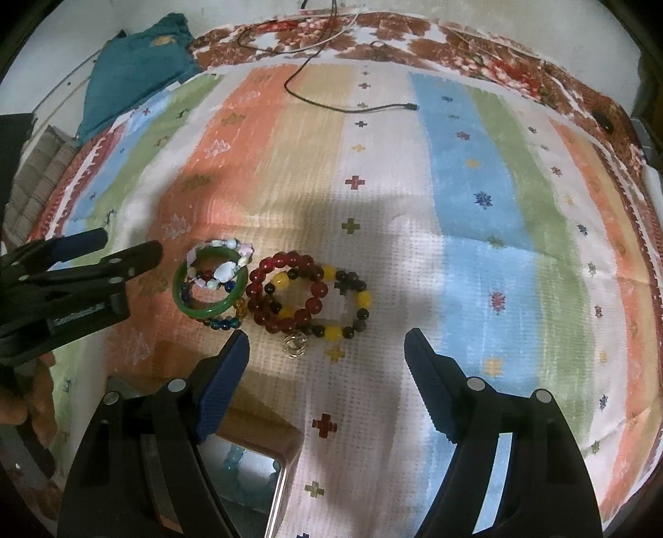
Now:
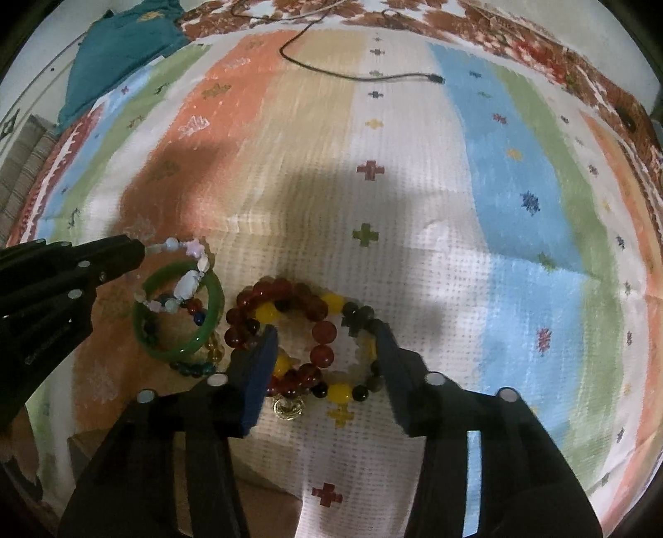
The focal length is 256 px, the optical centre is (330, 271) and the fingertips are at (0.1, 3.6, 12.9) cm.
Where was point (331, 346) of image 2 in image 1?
[322, 299]
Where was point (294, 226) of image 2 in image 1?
[300, 222]
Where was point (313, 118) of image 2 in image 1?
[312, 144]
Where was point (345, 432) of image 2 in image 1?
[338, 366]
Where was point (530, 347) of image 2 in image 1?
[484, 305]
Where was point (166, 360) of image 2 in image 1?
[199, 319]
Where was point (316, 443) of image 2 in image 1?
[316, 377]
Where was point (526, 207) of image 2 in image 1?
[479, 203]
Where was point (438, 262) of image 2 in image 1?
[403, 243]
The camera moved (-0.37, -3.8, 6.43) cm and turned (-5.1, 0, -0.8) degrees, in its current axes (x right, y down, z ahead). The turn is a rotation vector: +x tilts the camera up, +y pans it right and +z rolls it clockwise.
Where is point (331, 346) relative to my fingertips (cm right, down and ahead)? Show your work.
In image 1: (322, 299)
Lens distortion: small
Without the rotation = (322, 299) rotated by (5.1, 0, 0.8) degrees = (322, 276)
Shift in y = 276 - 346 = -70 px
Pixels from centre = 276 - 271 = 5 px
Depth = (focal length * move down - pixels from centre * move ahead) / shift = (256 * (-3.8) - 5 * 6.43) / (-70) = (-972.8 - 32.15) / (-70) = -1004.95 / (-70) = 14.4 cm
Right of the camera ≈ 0.1 cm
Down from the camera ≈ 4.4 cm
From the fingertips = (right, down, depth) - fingertips = (0.1, 4.4, 14.4) - (0.1, 3.6, 12.9) = (0.0, 0.8, 1.5) cm
Is that point where the fingertips would close? maybe
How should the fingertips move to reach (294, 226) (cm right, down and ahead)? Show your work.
In image 1: (300, 222)
Lens distortion: small
Without the rotation = (300, 222) rotated by (5.1, 0, 0.8) degrees = (300, 197)
Shift in y = 197 - 226 = -29 px
Pixels from centre = 197 - 271 = -74 px
Depth = (focal length * move down - pixels from centre * move ahead) / shift = (256 * (-3.8) - (-74) * 6.43) / (-29) = (-972.8 - (-475.82)) / (-29) = -496.98 / (-29) = 17.1 cm
Right of the camera = (x - centre x) * depth / focal length = (294 - 330) * 17.1 / 256 = -2.4 cm
Down from the camera = (y - centre y) * depth / focal length = (226 - 271) * 17.1 / 256 = -3.0 cm
From the fingertips = (right, down, depth) - fingertips = (-2.4, -3.0, 17.1) - (0.1, 3.6, 12.9) = (-2.5, -6.6, 4.2) cm
Is that point where the fingertips would close? no
